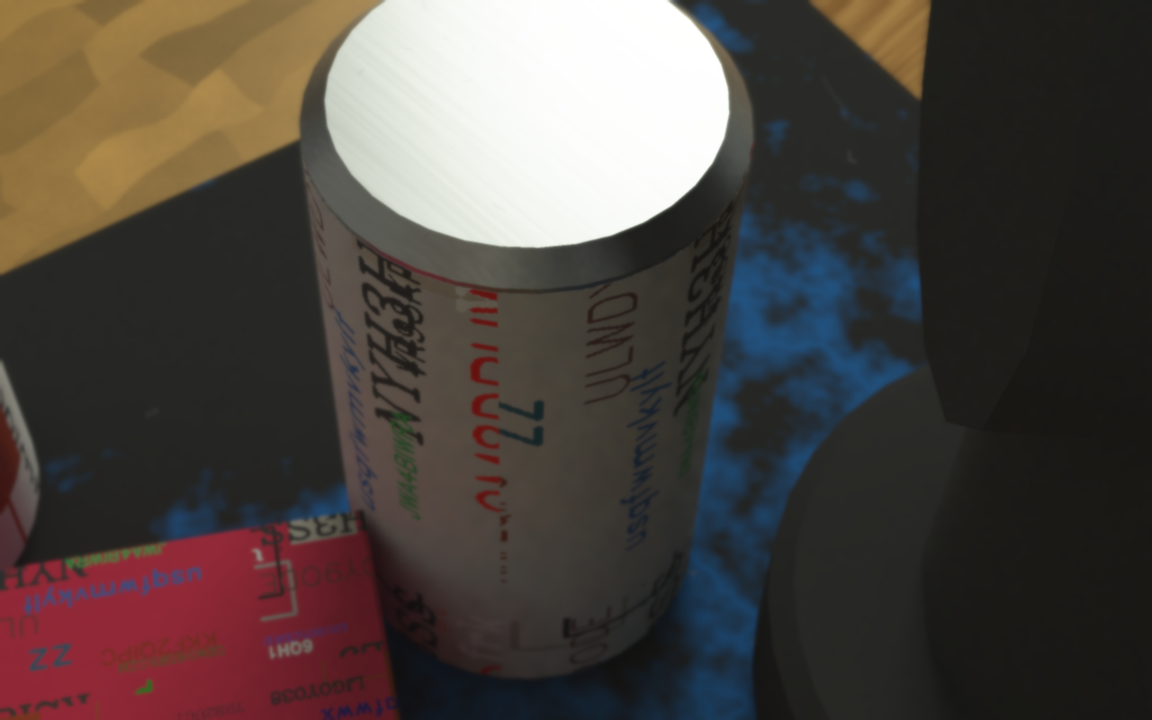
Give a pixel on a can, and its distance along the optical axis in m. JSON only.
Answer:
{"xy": [526, 310], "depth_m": 0.245}

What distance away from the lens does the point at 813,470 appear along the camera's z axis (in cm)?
32.7

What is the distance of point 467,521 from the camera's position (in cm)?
29.0

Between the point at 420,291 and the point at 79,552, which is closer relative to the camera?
the point at 420,291

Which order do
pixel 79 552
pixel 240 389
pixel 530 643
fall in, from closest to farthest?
pixel 530 643 < pixel 79 552 < pixel 240 389

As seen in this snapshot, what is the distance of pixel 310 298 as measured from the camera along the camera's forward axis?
39.1cm

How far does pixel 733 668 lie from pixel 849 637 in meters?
0.040

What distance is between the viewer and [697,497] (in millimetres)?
324

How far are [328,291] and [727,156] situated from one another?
0.064 m

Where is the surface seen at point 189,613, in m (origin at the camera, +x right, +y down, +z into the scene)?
(-0.064, 0.042, 0.298)

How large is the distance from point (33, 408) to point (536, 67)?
0.162 m

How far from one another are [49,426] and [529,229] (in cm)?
16.5

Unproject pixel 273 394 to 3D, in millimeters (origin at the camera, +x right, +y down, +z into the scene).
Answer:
(-63, 7, 375)

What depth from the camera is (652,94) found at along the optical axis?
10.18 inches

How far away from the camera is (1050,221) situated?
172 millimetres

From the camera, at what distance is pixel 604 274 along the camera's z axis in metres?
0.242

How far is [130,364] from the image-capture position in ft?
1.241

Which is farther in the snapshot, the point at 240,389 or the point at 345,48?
the point at 240,389
